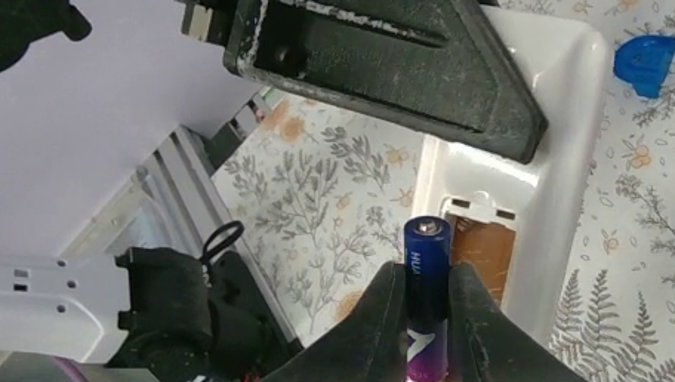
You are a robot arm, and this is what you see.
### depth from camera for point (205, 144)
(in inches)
about 30.7 in

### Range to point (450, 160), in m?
about 0.180 m

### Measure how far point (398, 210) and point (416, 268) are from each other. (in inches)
about 16.0 in

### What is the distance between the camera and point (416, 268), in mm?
about 140 mm

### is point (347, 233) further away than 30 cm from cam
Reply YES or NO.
YES

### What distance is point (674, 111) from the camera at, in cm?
about 43.0 cm

